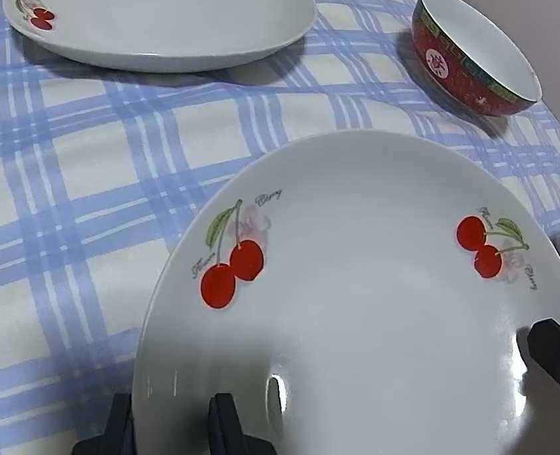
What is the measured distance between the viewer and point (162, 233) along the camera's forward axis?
5.88 inches

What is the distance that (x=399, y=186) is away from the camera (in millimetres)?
167

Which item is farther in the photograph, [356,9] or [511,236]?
[356,9]

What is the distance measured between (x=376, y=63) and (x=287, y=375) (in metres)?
0.220

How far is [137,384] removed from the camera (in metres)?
0.099

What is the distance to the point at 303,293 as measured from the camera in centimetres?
15.1

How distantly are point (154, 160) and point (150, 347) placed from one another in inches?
3.21

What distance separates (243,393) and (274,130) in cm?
11.4

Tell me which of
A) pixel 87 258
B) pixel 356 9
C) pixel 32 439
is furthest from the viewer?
pixel 356 9

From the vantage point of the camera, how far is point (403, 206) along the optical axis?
0.169 meters

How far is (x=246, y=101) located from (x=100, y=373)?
0.130 metres

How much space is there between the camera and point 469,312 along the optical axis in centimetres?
17.2

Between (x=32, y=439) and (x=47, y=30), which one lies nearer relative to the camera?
(x=32, y=439)

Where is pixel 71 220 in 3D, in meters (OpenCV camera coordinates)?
(-0.076, -0.005, 0.138)

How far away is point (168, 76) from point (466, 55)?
178 millimetres

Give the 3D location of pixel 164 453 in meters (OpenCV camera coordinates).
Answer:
(-0.030, 0.062, 0.098)

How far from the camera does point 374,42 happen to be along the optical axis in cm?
27.9

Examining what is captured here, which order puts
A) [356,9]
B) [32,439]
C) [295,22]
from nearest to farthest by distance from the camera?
[32,439], [295,22], [356,9]

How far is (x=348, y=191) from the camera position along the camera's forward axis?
0.159 m

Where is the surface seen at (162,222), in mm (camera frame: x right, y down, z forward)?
(-44, -2, 151)

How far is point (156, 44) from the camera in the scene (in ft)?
0.696

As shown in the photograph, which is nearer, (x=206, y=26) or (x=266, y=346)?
(x=266, y=346)
